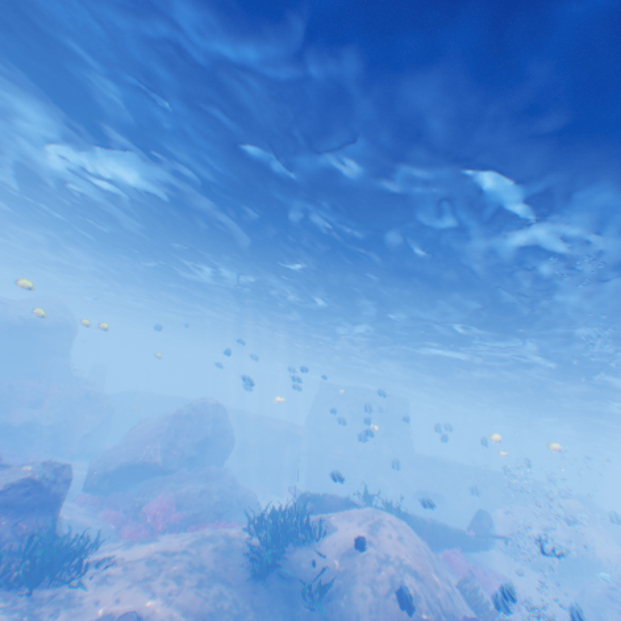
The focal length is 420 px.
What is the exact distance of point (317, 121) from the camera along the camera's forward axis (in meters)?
9.98

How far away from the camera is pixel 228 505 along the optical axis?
21.2 m

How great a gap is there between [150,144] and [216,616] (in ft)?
42.7

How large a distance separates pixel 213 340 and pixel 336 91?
4368 cm

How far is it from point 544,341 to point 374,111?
1662cm

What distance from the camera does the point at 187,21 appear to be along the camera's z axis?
813cm

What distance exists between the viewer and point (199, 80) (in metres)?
9.62

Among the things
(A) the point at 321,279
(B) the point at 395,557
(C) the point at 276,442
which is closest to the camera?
(B) the point at 395,557

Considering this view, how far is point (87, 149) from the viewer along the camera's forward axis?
14007 millimetres

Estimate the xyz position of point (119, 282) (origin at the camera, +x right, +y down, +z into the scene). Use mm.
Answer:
(-15075, -2315, 32855)

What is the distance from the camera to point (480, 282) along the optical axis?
16321mm

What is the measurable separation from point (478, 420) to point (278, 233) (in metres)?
51.6

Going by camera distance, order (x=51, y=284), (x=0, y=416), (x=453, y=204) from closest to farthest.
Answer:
(x=453, y=204), (x=0, y=416), (x=51, y=284)

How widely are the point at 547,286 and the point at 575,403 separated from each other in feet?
73.3

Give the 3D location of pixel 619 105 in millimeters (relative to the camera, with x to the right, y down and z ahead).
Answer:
(5657, -3771, 7652)

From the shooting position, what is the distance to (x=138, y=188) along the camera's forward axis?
15.9m

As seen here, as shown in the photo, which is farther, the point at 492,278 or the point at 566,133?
the point at 492,278

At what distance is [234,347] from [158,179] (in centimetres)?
3846

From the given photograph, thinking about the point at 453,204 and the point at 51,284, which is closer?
the point at 453,204

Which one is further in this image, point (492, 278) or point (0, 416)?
point (0, 416)

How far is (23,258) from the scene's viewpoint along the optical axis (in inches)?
1321

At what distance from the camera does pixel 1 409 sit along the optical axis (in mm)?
25524

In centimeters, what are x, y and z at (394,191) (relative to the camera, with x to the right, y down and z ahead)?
(240, -345, 1197)
